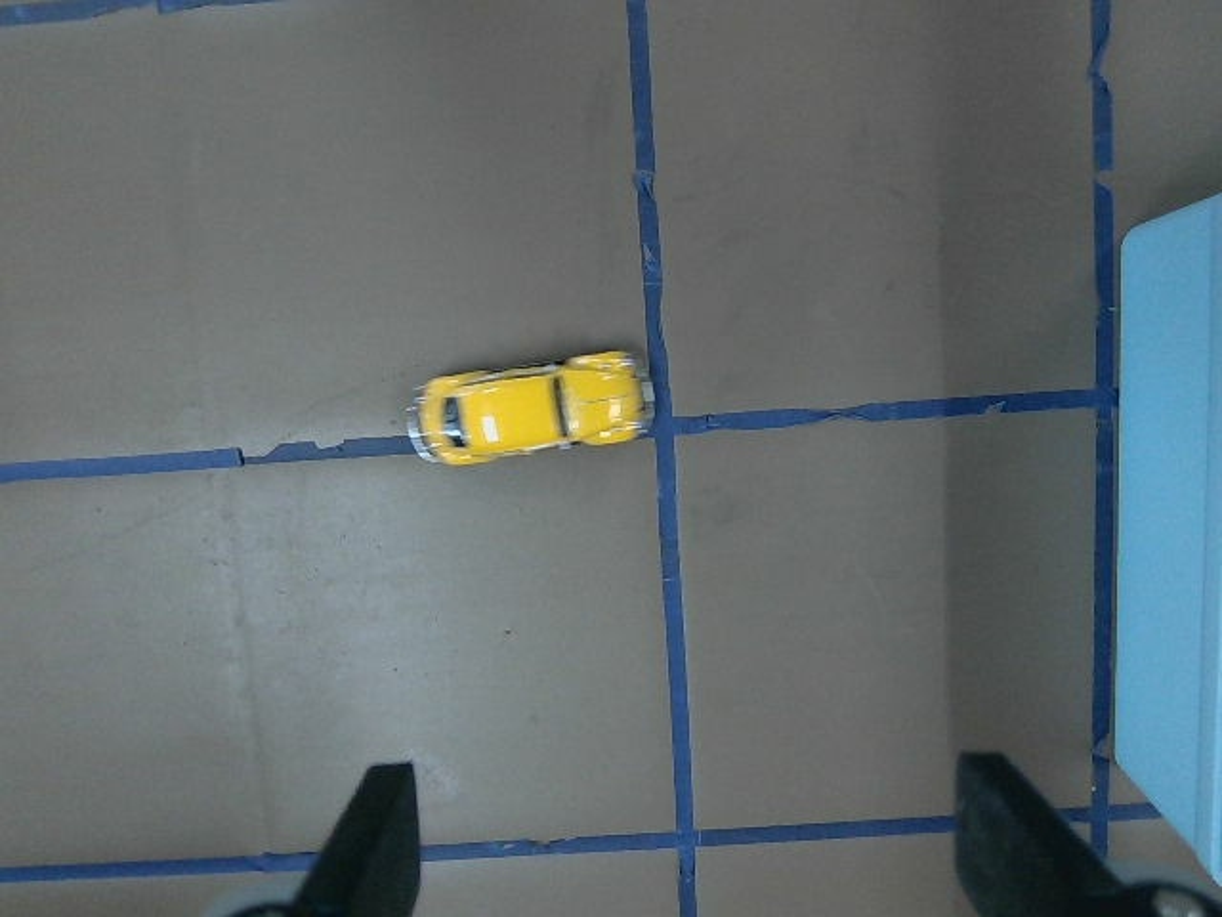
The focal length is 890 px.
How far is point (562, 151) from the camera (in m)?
0.464
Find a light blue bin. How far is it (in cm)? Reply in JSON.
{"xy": [1169, 639], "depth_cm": 43.8}
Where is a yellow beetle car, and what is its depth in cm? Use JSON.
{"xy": [472, 419], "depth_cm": 45.9}
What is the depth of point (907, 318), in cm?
47.3
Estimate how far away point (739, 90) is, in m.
0.458
